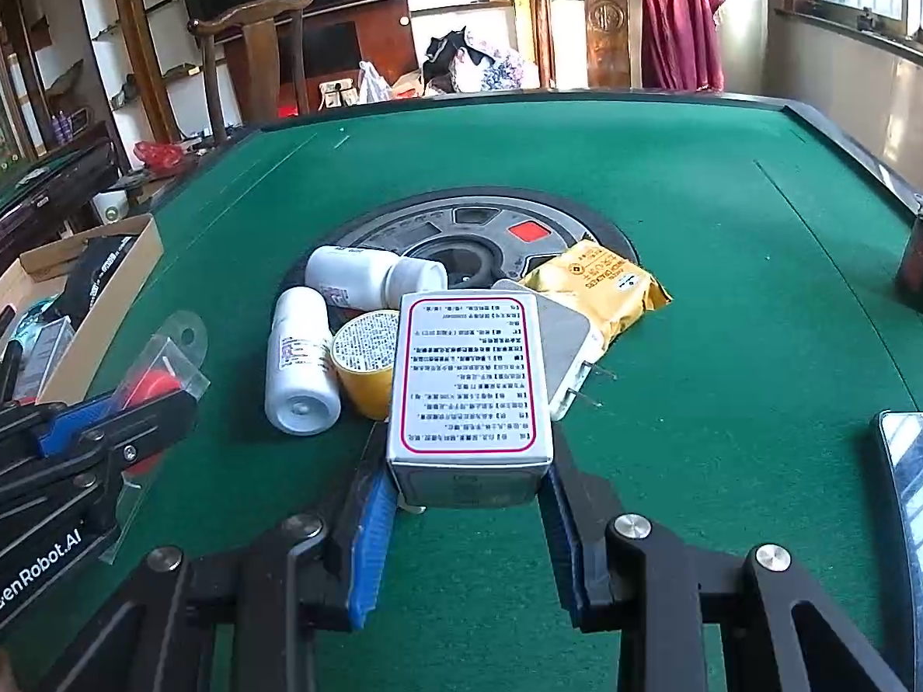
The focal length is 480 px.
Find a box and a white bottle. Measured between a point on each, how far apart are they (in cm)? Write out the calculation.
Box: at (470, 438), depth: about 9.5 cm
White bottle: at (301, 386), depth: about 19.1 cm
Gap in the image plane: about 7.0 cm
Depth gap = 19.1 - 9.5 = 9.6 cm
Distance = sqrt(gap in the image plane^2 + depth gap^2) = sqrt(7.0^2 + 9.6^2) = 11.9 cm
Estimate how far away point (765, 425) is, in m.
0.178
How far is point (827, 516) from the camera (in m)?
0.138
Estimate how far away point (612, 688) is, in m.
0.111
